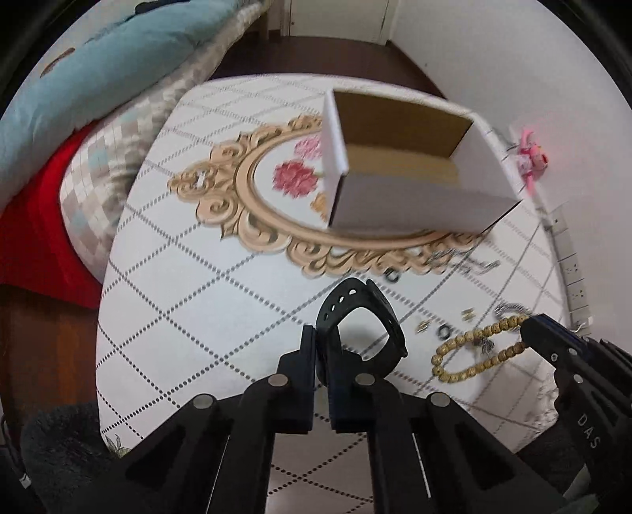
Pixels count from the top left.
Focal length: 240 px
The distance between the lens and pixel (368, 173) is 14.5 cm.
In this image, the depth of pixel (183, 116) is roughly 25.0 cm.
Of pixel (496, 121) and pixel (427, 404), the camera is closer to pixel (427, 404).
